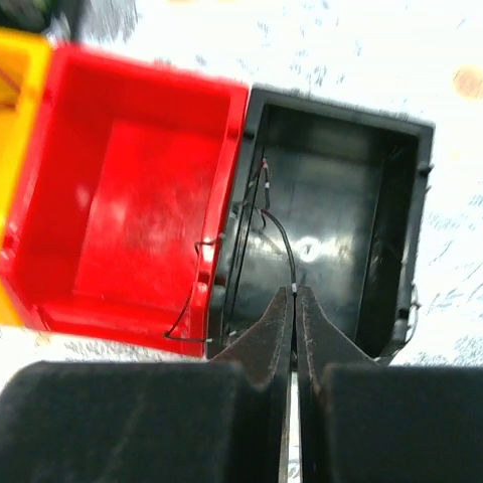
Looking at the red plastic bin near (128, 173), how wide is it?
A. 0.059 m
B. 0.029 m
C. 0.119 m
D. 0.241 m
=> C
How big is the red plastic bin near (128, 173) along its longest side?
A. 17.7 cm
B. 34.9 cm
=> A
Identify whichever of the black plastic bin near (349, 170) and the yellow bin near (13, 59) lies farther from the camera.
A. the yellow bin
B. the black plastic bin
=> B
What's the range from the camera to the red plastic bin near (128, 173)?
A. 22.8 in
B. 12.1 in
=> B
